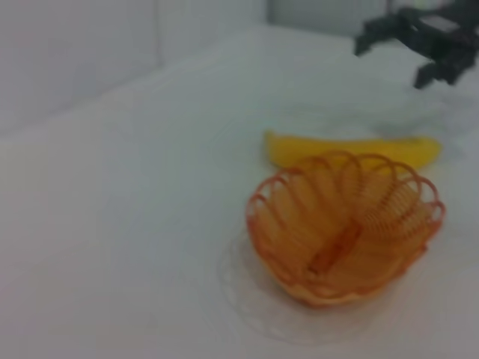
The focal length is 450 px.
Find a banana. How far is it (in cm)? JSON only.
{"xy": [416, 152], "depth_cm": 46.9}
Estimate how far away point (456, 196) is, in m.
0.440
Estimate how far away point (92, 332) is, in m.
0.297
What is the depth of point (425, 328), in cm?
30.4
